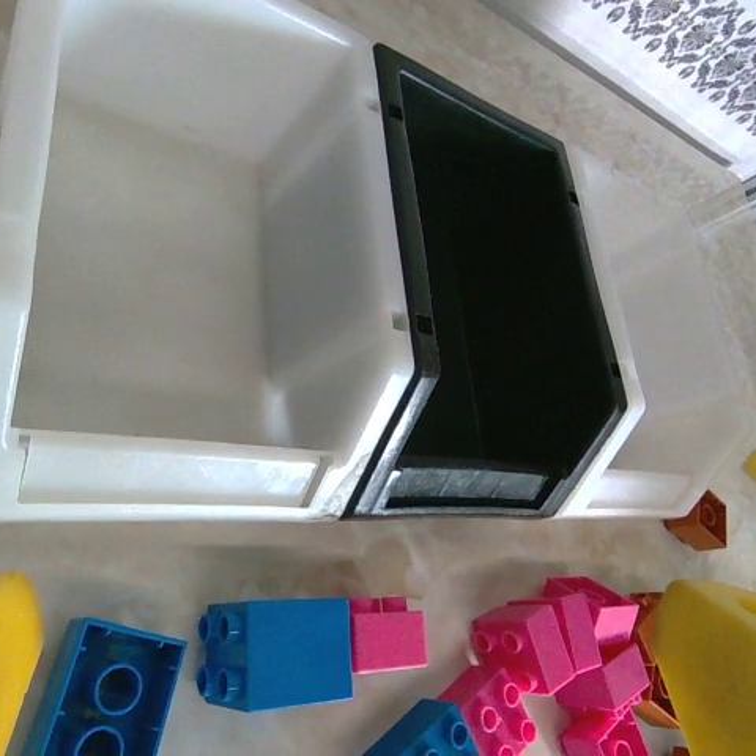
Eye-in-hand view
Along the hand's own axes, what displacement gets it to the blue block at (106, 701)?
left 3 inches, down 3 inches, forward 2 inches

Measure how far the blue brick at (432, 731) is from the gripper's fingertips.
about 7 inches

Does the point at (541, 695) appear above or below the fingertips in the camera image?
below

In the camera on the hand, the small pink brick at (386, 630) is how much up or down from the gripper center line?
down 4 inches

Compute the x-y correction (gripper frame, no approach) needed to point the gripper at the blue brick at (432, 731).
right 1 inch, down 6 inches

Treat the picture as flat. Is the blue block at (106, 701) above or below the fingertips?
below

